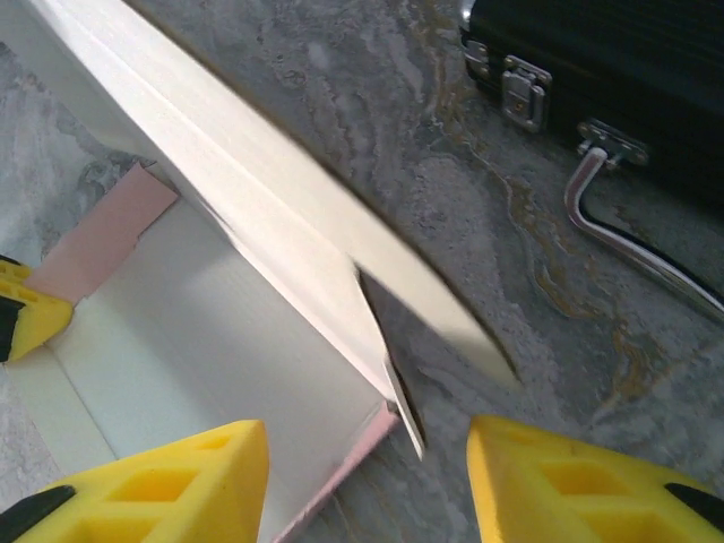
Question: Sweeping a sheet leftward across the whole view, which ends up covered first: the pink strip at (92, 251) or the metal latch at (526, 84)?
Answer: the metal latch

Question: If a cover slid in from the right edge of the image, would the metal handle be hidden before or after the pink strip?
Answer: before

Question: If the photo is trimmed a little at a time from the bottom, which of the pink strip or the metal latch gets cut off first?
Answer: the pink strip

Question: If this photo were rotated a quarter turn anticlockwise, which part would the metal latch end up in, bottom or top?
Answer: top

